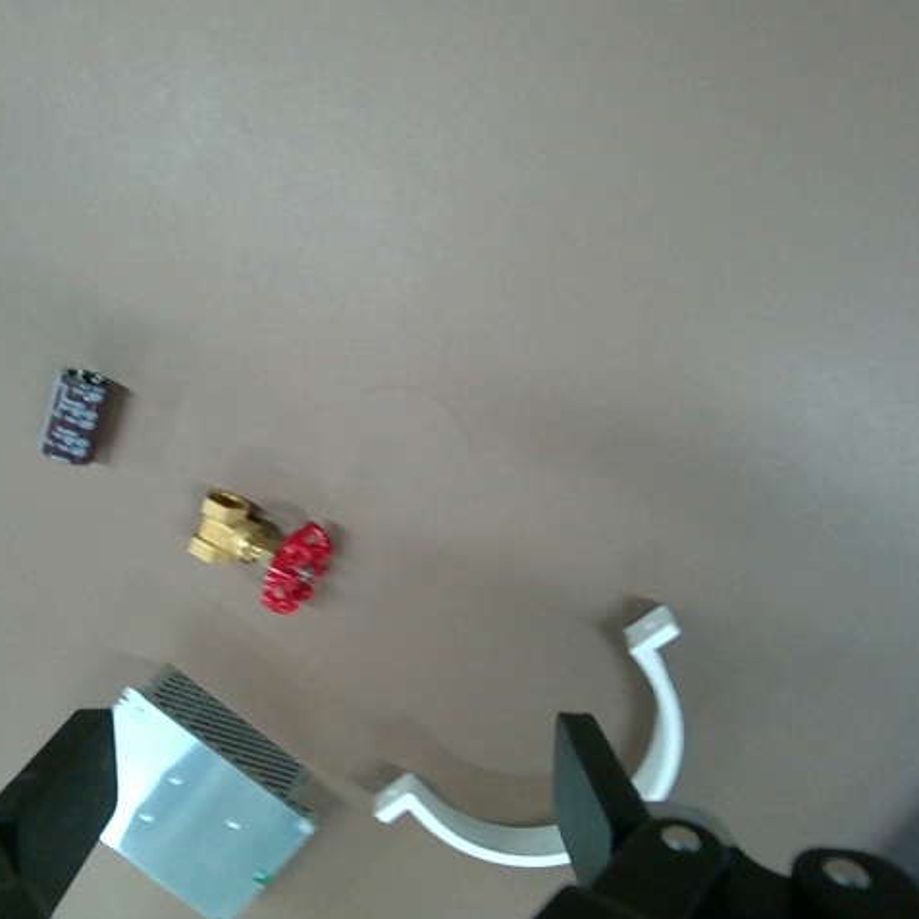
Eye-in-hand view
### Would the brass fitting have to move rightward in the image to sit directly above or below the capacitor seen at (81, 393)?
no

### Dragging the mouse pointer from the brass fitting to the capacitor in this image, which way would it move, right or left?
left

